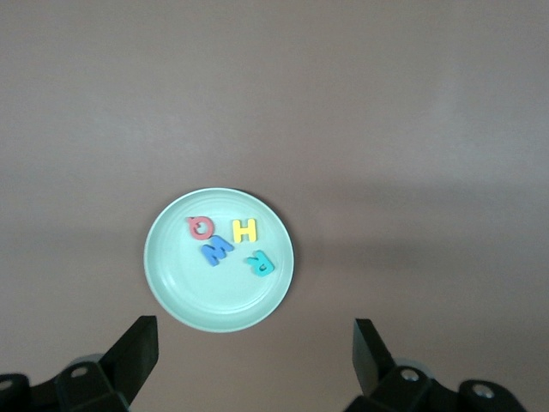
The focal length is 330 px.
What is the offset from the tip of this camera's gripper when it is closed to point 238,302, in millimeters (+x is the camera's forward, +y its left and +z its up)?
(309, 45, -70)

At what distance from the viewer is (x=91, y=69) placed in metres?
0.435

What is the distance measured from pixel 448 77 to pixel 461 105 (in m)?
0.041

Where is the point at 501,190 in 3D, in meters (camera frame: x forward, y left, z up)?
(0.462, -0.314, 0.027)

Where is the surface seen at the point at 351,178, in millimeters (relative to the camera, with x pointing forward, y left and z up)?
(458, -102, 43)

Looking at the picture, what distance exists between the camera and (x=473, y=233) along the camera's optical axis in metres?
0.470

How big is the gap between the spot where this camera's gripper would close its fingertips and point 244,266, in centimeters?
30.7

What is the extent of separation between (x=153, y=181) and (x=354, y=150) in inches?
10.95

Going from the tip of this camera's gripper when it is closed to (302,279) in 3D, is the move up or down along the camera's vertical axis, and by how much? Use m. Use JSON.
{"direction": "down", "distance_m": 0.038}

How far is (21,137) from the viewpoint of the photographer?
0.447 m

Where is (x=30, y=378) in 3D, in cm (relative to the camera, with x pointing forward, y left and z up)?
(49.5, 37.0, -25.4)

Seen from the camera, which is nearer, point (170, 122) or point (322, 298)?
point (170, 122)

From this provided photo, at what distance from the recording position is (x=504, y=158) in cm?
45.6

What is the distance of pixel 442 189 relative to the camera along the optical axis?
46.1 cm

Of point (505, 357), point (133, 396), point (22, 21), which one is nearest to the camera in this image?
point (133, 396)

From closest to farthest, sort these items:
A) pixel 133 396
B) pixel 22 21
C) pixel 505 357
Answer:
pixel 133 396 → pixel 22 21 → pixel 505 357

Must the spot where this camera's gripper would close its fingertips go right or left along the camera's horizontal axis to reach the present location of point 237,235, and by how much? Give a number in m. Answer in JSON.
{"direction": "left", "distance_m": 0.044}

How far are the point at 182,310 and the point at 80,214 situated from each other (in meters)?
0.196

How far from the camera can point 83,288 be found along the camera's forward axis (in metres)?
0.477

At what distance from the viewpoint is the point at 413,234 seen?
47.0 centimetres

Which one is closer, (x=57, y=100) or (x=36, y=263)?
(x=57, y=100)

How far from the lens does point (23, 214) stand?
0.461m

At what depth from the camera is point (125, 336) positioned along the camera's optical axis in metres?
0.128

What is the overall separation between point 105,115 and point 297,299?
366 millimetres

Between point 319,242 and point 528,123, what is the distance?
328 millimetres

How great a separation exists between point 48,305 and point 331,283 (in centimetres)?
41.3

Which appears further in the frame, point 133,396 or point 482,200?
point 482,200
